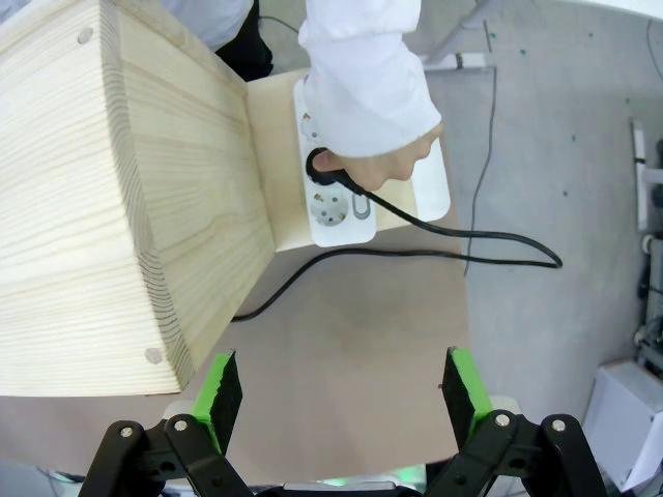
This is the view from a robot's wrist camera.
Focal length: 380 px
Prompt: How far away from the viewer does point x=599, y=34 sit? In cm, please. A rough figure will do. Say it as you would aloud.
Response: one hundred twenty-two centimetres

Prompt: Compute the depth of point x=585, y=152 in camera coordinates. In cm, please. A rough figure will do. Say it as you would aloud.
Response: one hundred thirty-five centimetres

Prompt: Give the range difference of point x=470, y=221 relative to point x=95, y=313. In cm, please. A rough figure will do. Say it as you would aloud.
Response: one hundred thirty centimetres

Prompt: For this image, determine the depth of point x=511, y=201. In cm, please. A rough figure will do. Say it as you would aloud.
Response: one hundred forty-one centimetres

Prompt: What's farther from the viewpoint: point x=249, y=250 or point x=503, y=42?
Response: point x=503, y=42

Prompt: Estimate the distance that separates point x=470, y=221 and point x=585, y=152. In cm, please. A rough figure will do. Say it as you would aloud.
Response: sixty-six centimetres

